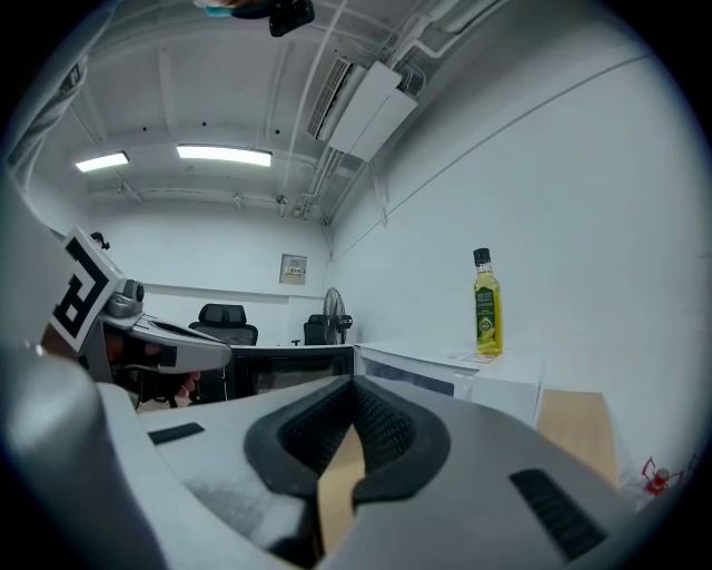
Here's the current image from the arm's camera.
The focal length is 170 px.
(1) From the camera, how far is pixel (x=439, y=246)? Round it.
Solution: 42 in
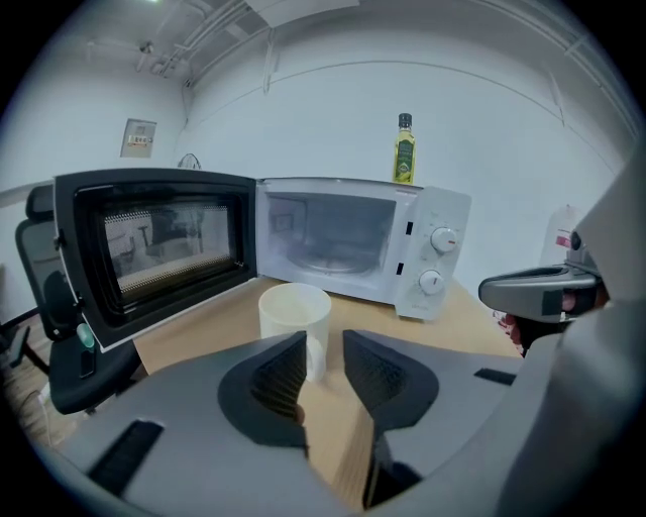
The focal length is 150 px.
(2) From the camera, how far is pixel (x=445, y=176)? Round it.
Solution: 27 in
